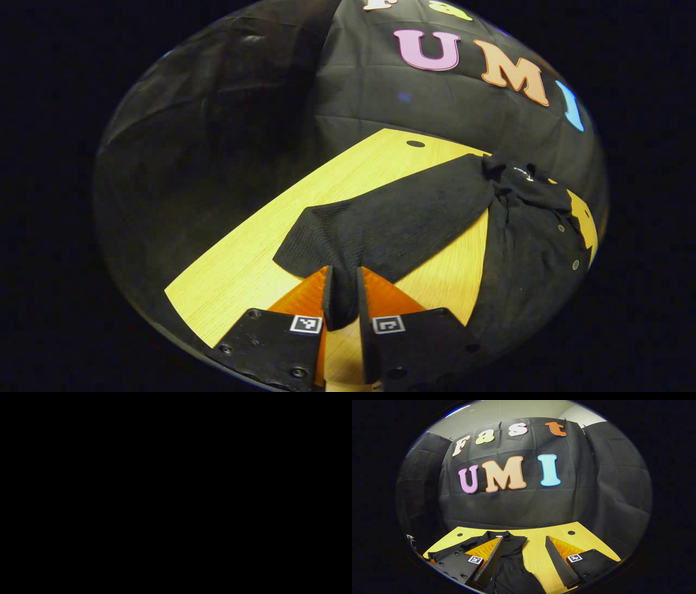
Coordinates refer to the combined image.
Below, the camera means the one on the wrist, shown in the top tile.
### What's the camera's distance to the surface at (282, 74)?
0.432 metres

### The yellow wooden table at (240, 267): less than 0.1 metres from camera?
no

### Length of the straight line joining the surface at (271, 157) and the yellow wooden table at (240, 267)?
0.540 metres

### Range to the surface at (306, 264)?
0.148 metres

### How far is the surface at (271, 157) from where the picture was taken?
0.587 metres

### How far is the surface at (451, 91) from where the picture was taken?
0.478 metres

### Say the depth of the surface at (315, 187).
0.262 metres

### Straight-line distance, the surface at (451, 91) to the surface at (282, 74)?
0.669 metres

